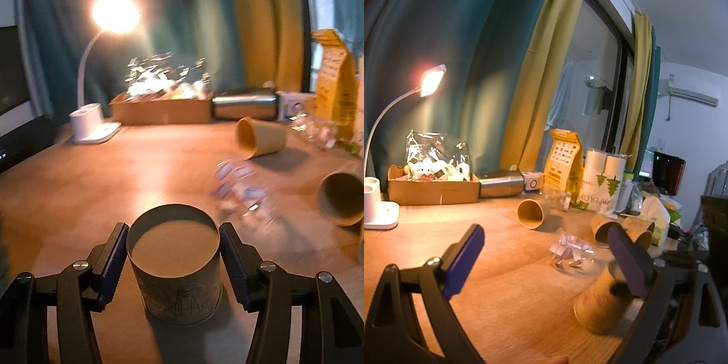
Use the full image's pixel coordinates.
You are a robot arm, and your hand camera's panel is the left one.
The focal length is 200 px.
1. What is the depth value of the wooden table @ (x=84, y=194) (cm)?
about 29.4 centimetres
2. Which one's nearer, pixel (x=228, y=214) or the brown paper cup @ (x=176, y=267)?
the brown paper cup @ (x=176, y=267)
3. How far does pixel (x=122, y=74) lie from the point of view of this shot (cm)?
about 52.4 centimetres
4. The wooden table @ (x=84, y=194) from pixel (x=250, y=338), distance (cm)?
about 29.1 centimetres
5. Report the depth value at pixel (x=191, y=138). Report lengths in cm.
about 43.2 centimetres
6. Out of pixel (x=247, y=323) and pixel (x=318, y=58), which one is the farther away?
pixel (x=318, y=58)
